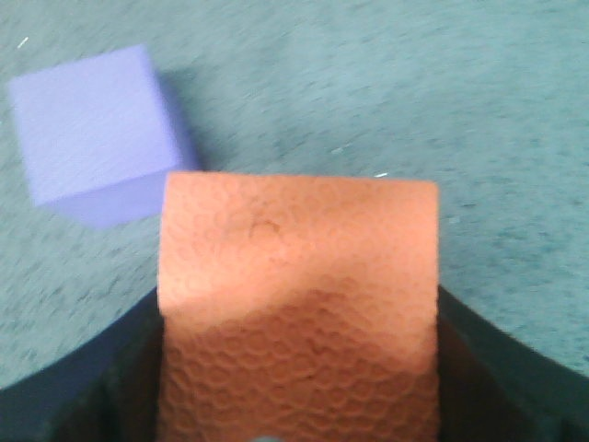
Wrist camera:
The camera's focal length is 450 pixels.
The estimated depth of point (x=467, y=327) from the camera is 8.5 centimetres.
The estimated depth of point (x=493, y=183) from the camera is 24.3 centimetres.
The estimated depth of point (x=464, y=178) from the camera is 24.4 centimetres.
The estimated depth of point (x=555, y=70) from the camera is 25.9 centimetres.
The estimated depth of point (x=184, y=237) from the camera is 9.1 centimetres.
